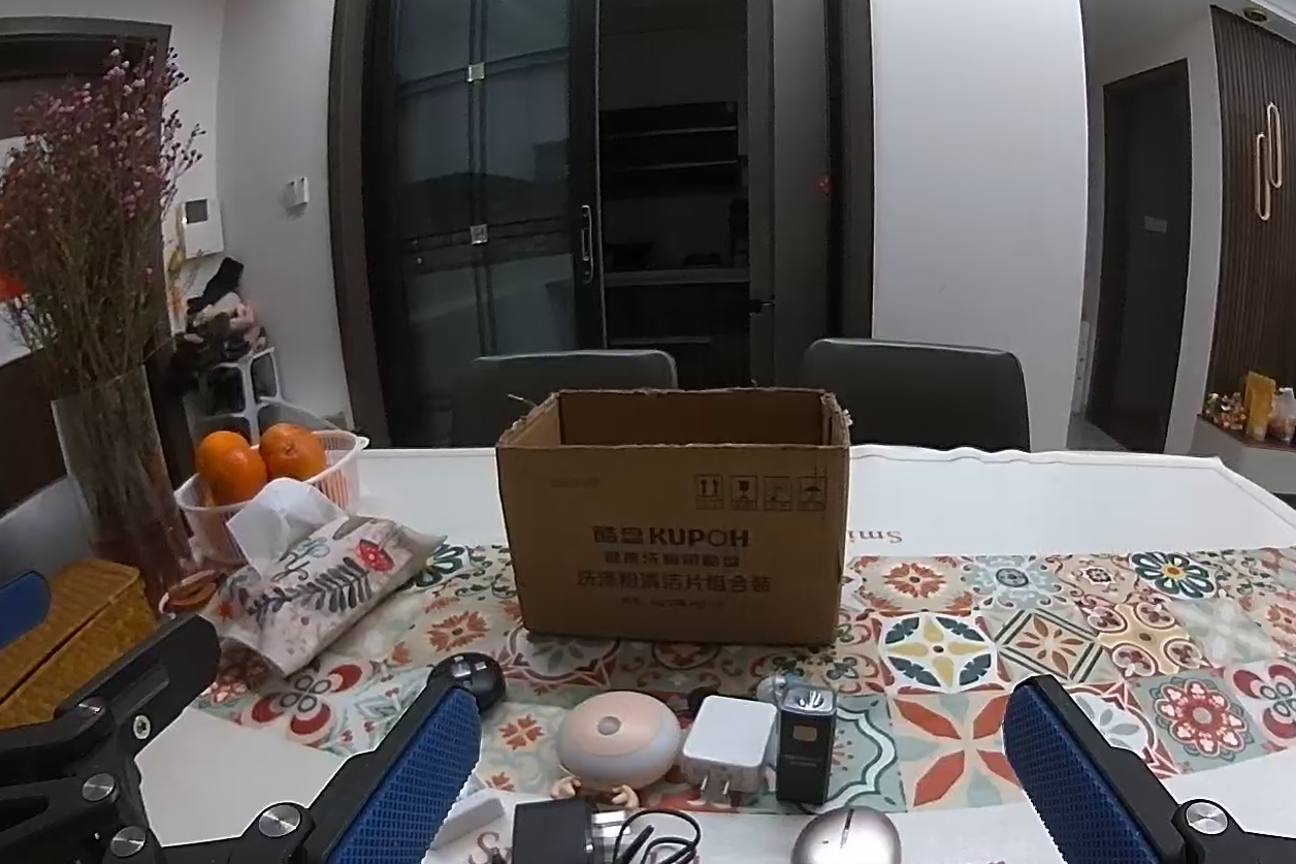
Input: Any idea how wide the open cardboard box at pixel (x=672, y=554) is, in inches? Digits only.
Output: 9.1
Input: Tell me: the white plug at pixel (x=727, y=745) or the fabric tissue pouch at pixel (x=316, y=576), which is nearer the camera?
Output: white plug
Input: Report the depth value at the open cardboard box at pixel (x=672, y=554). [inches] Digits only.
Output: 16.5
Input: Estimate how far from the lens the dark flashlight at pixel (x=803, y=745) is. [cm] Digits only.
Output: 29.7
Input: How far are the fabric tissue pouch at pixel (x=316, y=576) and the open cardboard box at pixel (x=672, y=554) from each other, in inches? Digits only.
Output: 11.5
